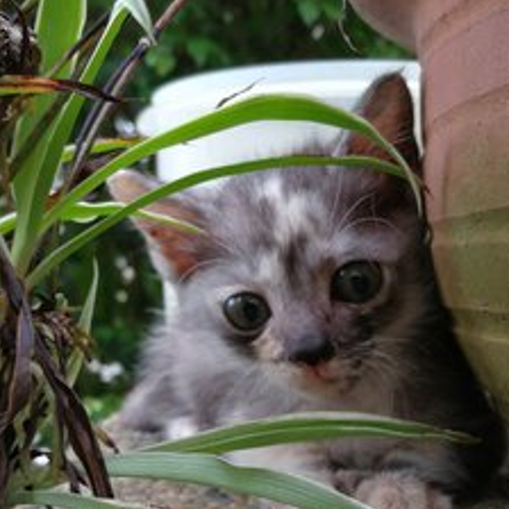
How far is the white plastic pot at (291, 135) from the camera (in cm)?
33.8
